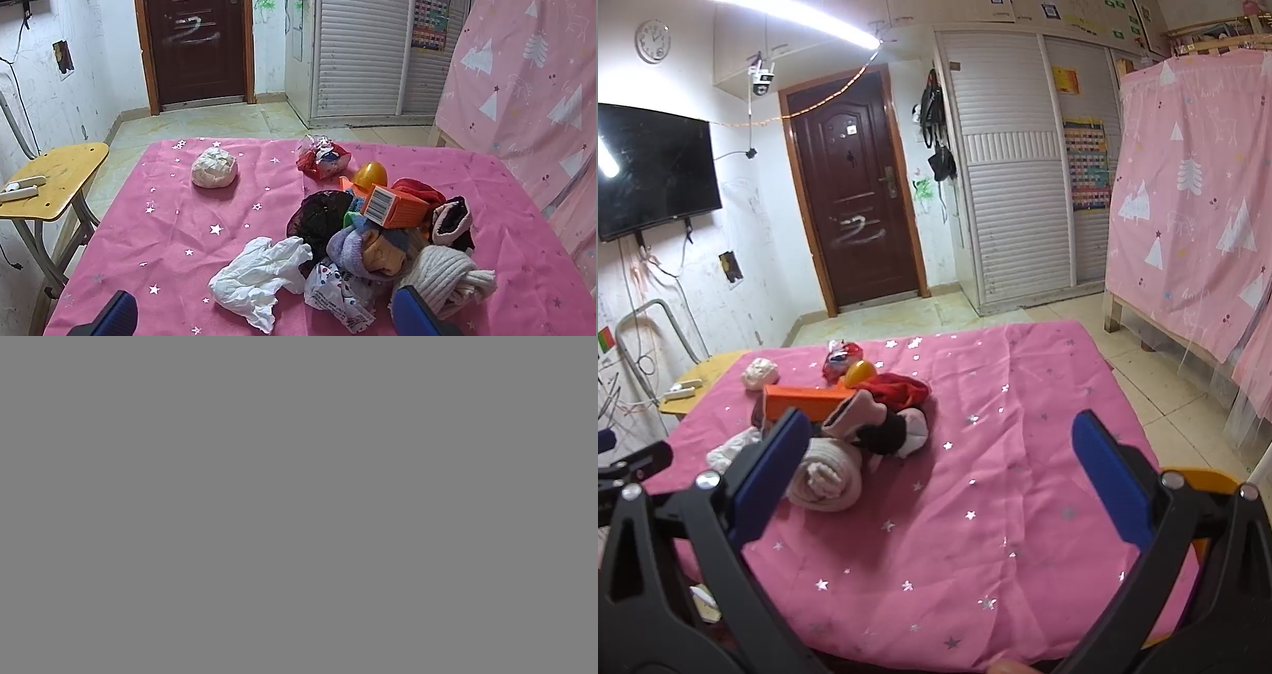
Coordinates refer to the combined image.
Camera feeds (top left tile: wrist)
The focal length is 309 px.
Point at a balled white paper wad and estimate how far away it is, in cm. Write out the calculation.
Pixel: (213, 168)
Edge pixels: (214, 146), (214, 189)
Apparent size = 189 - 146 = 43 px
Actual size ≈ 5.0 cm
Distance from the camera = focal length × actual size / apparent size = 309 × 5.0 / 43 = 35.9 cm
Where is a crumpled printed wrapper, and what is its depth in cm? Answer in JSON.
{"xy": [336, 291], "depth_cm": 20.3}
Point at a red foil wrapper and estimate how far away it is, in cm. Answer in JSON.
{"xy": [324, 160], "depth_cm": 35.7}
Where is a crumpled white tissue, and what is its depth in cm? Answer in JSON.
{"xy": [261, 281], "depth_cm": 23.7}
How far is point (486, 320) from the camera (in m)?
0.205
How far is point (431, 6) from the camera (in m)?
1.683
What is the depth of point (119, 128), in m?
2.299
